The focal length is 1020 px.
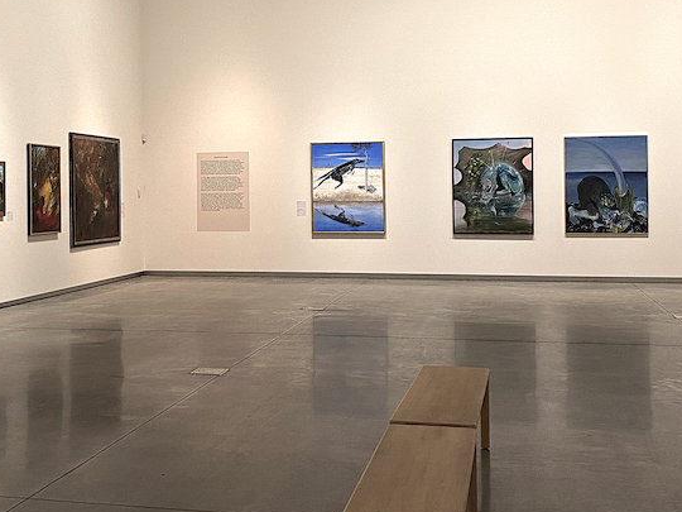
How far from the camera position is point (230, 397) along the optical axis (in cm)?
955

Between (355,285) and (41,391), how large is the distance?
11942mm

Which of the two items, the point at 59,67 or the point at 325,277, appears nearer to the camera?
the point at 59,67

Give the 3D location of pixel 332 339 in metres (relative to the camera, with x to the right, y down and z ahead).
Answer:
(-0.12, 1.08, 13.41)

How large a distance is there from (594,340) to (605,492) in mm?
6891

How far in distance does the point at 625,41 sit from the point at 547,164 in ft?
9.91

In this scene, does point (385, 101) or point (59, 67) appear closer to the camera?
point (59, 67)

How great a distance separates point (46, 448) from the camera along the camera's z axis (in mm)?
7576

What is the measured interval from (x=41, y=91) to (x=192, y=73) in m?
5.51

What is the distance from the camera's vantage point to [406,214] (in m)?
22.4

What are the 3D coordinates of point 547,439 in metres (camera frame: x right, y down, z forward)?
(1.58, 1.41, 8.18)

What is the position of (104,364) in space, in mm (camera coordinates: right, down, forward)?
(-2660, 1225, 11290)

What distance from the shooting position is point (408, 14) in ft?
72.9

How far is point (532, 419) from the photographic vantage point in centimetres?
889

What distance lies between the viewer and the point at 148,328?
47.1 ft

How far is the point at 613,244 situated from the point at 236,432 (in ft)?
50.0

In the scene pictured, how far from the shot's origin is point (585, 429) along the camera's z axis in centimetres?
854

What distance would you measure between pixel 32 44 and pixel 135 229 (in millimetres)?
6230

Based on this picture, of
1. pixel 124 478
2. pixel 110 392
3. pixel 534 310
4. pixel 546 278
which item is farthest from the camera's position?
pixel 546 278

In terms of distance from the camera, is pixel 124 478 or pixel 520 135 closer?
pixel 124 478

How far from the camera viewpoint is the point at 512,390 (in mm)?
10179

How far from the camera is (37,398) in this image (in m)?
9.35

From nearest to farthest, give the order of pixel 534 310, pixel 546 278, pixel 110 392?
pixel 110 392, pixel 534 310, pixel 546 278
